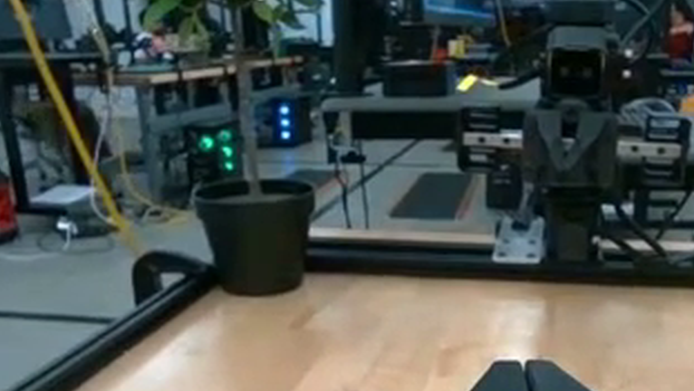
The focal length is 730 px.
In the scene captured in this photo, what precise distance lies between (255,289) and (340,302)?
0.283ft

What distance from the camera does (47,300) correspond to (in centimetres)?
335.4

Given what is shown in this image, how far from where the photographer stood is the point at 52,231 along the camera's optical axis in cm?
453.4

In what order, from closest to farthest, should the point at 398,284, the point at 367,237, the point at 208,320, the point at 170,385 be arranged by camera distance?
the point at 170,385, the point at 208,320, the point at 398,284, the point at 367,237

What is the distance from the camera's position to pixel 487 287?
0.733m

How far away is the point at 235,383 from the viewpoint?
0.549m

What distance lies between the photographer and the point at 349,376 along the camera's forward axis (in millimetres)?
546

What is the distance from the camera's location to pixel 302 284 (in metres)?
0.761

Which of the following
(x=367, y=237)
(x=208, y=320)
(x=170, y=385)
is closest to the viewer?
(x=170, y=385)

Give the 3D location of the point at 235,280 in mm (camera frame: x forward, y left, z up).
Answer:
(734, 107, -85)

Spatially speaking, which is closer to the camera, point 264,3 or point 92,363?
point 92,363

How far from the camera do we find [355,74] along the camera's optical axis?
4.069 feet

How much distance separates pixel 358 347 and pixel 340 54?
0.725 m

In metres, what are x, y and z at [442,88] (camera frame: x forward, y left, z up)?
(1.230, -0.164, 0.178)

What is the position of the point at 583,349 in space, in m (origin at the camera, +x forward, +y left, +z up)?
(0.569, -0.195, -0.127)

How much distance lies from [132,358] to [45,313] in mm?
2831

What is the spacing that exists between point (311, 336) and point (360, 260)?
179 mm

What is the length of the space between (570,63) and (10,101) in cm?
425.1

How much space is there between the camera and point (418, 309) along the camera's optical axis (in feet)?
2.224

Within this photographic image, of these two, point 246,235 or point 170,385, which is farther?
point 246,235

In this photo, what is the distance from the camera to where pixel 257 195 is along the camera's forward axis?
0.749 meters

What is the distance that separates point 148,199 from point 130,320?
3.535 metres

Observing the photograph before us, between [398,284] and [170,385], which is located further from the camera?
[398,284]
